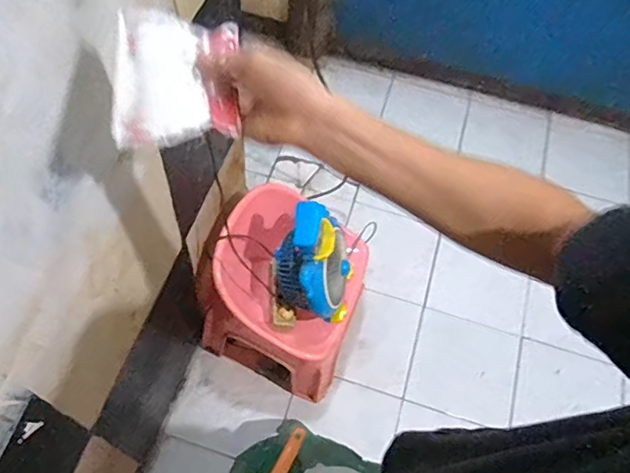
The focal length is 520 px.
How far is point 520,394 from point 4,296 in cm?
133.2

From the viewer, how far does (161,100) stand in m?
0.46

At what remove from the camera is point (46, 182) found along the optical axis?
533 millimetres

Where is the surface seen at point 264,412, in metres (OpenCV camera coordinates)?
(-0.137, 0.470, 1.358)

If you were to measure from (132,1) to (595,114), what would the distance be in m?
1.93

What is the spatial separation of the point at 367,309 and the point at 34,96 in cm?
119.7

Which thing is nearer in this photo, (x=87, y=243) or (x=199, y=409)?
(x=87, y=243)

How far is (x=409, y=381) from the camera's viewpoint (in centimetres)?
143.2

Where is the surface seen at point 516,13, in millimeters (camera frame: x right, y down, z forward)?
(658, -726, 1847)

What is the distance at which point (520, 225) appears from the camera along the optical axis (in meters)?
0.46

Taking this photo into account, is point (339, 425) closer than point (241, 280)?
No

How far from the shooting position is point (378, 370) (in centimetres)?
149.2

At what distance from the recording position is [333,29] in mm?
1871

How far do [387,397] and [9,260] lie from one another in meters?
1.11

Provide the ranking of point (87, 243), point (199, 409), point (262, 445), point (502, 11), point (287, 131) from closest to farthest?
point (287, 131), point (87, 243), point (262, 445), point (199, 409), point (502, 11)

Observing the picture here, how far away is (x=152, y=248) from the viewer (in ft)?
2.95

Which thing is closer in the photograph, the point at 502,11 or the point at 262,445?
the point at 262,445

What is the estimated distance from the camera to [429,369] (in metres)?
1.46

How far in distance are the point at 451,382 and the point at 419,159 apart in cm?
112.7

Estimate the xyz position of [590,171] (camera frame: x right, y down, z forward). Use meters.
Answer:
(1.020, -0.236, 2.064)

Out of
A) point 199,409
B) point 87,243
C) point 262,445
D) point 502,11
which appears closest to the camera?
point 87,243

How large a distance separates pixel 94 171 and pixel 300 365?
0.78m

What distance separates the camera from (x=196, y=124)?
1.491ft
